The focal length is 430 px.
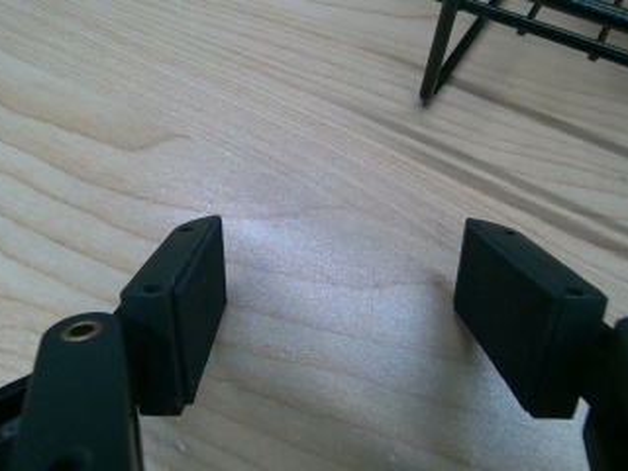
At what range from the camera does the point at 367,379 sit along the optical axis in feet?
0.32

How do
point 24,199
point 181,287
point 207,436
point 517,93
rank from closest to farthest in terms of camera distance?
point 181,287 → point 207,436 → point 24,199 → point 517,93

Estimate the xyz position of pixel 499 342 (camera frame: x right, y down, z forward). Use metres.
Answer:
(0.034, 0.020, 0.078)

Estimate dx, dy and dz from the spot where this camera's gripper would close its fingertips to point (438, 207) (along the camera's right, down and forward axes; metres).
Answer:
(0.028, -0.014, 0.008)

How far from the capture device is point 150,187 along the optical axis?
0.12m

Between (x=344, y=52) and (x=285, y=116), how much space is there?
0.124 ft

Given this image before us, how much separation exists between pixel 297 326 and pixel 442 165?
6.5 cm

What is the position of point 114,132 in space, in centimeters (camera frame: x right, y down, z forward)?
(-6.3, -3.2, 13.3)

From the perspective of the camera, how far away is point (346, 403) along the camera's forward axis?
95mm

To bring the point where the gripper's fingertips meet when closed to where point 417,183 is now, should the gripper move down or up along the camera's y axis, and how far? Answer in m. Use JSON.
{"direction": "up", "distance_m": 0.022}

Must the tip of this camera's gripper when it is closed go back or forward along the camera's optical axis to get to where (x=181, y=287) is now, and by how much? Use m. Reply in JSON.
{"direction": "back", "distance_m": 0.046}

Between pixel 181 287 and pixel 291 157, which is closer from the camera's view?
pixel 181 287

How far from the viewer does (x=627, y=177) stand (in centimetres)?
12.7

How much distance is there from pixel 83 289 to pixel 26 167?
0.155 feet

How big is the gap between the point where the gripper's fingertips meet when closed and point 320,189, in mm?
23

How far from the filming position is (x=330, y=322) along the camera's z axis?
0.341 feet

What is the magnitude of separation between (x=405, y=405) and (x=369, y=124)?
8.4 centimetres

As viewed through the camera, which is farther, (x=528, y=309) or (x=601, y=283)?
(x=601, y=283)

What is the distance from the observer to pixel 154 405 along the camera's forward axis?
69 mm

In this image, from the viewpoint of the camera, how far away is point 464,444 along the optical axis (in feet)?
0.30

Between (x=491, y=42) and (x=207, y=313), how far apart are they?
0.473ft

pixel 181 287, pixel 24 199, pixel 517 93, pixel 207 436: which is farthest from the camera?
pixel 517 93

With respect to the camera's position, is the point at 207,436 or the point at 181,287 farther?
the point at 207,436

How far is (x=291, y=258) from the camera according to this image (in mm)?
112

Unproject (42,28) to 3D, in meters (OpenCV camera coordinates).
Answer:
(-0.102, -0.078, 0.157)

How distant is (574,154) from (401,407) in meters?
0.10

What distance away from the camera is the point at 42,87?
14.2 centimetres
